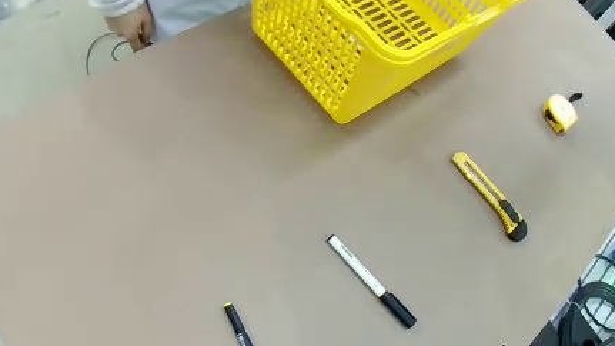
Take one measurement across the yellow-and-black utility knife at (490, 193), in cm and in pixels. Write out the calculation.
Real span ≈ 14.3 cm
Endpoints: (460, 152), (522, 237)
Span in the image = √((522 - 460)² + (237 - 152)²) = 105 px
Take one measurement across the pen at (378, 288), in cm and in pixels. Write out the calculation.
Real span ≈ 13.7 cm
Endpoints: (330, 236), (412, 325)
Span in the image = √((412 - 330)² + (325 - 236)²) = 121 px
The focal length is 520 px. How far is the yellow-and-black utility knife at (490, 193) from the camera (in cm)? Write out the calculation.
Depth = focal length · real span / span in the image = 520 · 14.3 / 105 = 70.8 cm
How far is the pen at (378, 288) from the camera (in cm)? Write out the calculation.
Depth = focal length · real span / span in the image = 520 · 13.7 / 121 = 58.9 cm
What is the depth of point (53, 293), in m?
0.479
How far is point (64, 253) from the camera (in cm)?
49.7
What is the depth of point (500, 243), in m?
0.648
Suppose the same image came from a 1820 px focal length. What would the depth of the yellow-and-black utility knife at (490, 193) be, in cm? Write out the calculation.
Depth = focal length · real span / span in the image = 1820 · 14.3 / 105 = 247.9 cm
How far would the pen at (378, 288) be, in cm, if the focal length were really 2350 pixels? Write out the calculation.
Depth = focal length · real span / span in the image = 2350 · 13.7 / 121 = 266.1 cm
